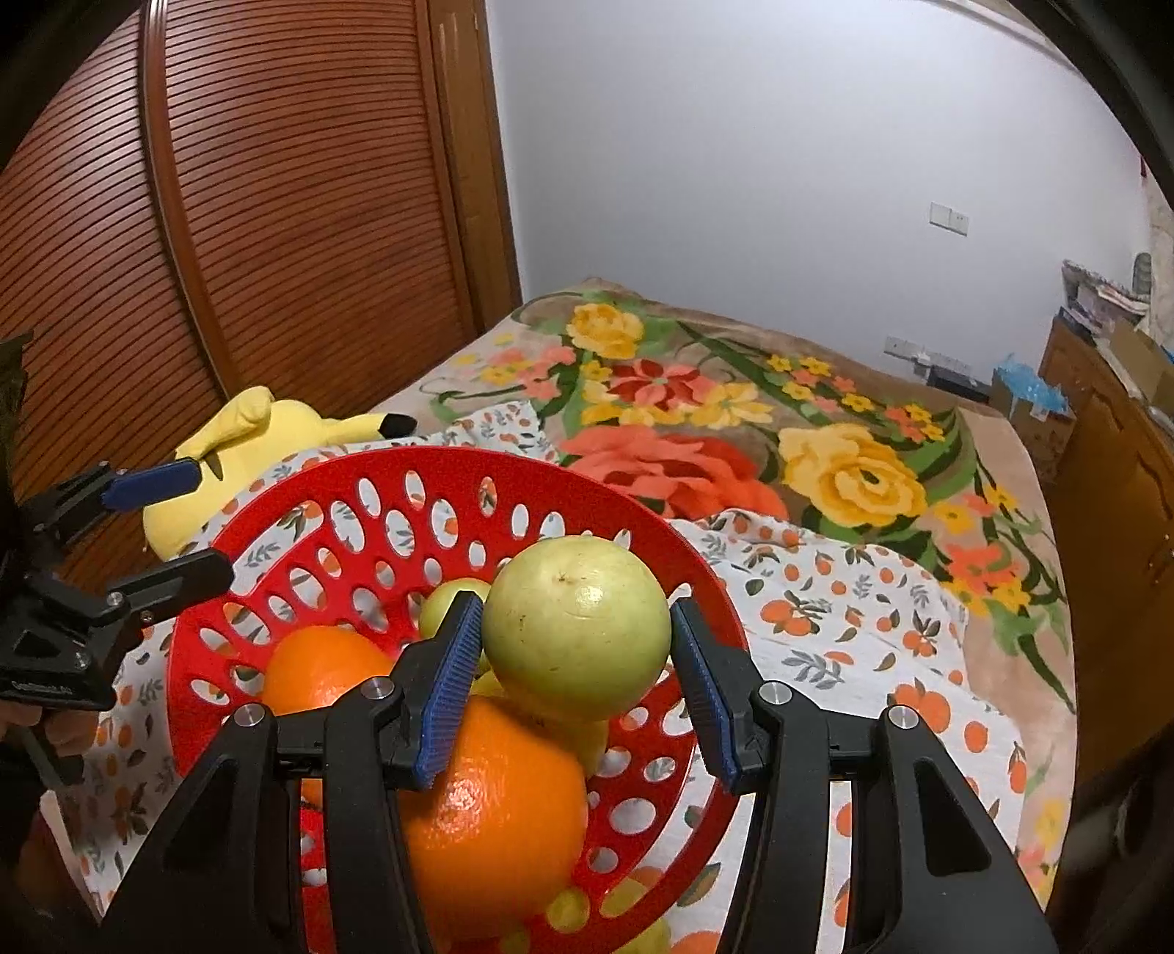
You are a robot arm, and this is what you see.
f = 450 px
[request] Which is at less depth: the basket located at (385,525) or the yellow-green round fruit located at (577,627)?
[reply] the yellow-green round fruit
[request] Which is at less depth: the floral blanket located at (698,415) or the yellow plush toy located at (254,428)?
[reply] the yellow plush toy
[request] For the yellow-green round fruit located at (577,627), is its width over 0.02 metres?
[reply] yes
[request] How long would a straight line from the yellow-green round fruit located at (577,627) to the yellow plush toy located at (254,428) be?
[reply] 0.733 metres
